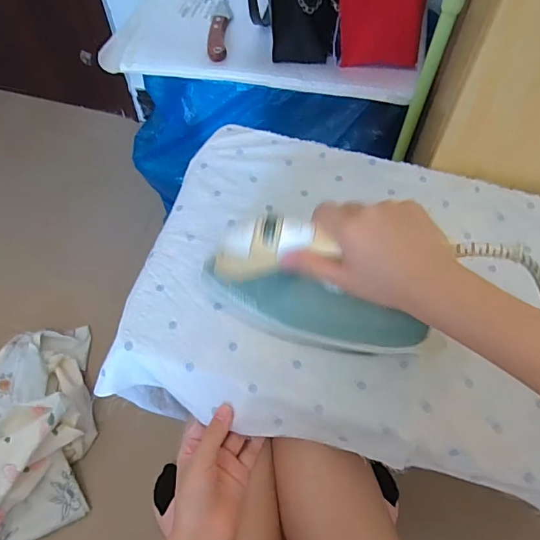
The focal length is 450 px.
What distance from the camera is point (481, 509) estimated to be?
2.374ft

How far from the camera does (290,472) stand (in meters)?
0.482

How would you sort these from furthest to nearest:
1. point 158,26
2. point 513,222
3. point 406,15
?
1. point 158,26
2. point 406,15
3. point 513,222

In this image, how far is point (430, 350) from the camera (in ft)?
1.393

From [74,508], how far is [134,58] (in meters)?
0.789

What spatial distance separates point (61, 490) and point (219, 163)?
67.6cm

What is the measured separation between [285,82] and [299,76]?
0.91 inches

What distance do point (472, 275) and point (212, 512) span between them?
29.2 centimetres

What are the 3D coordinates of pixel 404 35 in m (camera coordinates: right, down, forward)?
(0.186, -0.325, 0.617)

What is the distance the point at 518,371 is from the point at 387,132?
509 millimetres

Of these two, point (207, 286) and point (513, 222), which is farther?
point (513, 222)

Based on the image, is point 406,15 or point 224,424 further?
point 406,15

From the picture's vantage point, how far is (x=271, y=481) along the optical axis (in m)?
0.481

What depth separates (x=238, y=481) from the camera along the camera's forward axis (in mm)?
429

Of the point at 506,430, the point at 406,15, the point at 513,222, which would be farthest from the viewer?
the point at 406,15

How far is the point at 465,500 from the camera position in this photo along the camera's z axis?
0.743m

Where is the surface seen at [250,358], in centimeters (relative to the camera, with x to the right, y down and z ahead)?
(-1.8, 8.3, 42.3)

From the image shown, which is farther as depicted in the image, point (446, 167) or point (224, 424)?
point (446, 167)

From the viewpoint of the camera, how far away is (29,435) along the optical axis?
770 mm

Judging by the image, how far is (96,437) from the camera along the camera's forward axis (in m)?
0.875

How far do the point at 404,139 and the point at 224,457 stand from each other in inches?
21.28

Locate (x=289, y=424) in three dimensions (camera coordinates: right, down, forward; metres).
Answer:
(0.018, 0.147, 0.426)

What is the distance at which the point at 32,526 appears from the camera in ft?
2.557
